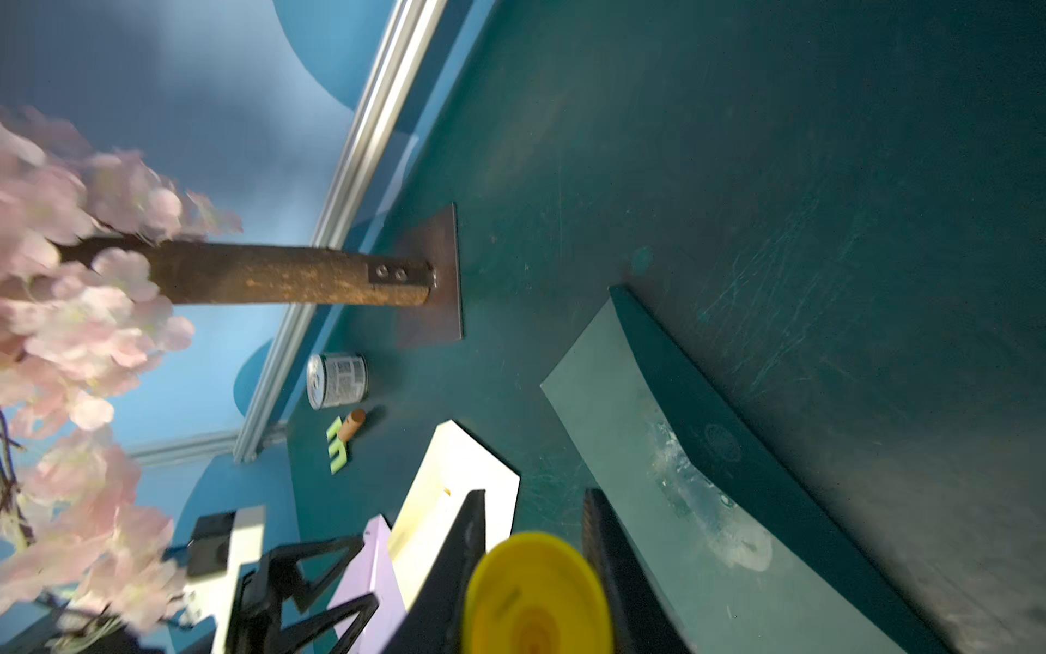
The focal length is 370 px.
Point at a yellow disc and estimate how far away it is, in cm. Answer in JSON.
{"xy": [524, 577], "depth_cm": 6.9}
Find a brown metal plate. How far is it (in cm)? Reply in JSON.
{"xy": [430, 323], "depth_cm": 43.6}
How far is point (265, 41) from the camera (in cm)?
35.4
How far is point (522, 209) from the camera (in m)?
0.339
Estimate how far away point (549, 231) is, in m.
0.316
